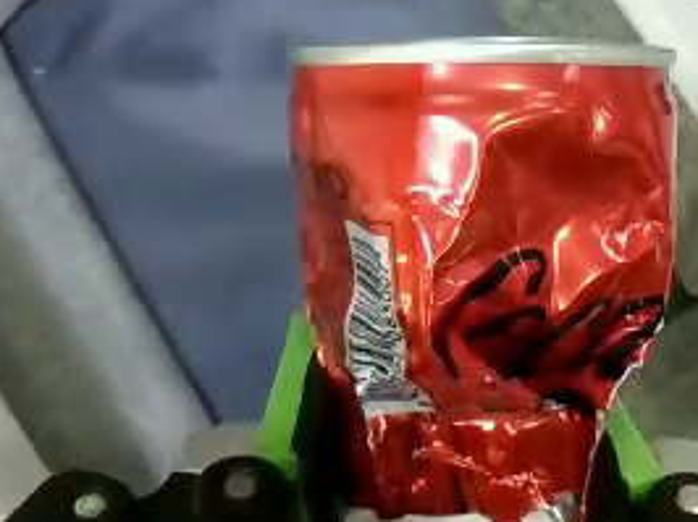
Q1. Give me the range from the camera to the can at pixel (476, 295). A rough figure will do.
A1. 4 in.

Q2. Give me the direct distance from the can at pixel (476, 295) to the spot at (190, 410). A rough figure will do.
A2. 9 in.

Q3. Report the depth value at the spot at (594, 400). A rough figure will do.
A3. 5 in.

